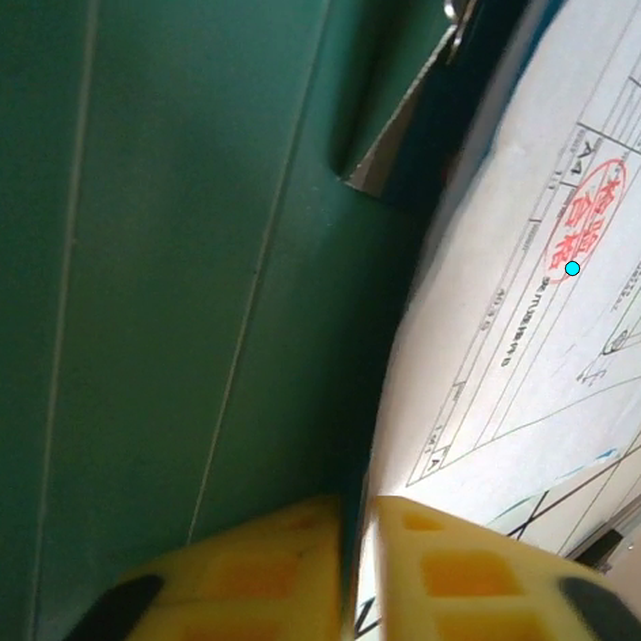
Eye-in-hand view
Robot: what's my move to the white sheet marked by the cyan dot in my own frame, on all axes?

4.3 cm right, 3.4 cm up, 3.4 cm forward

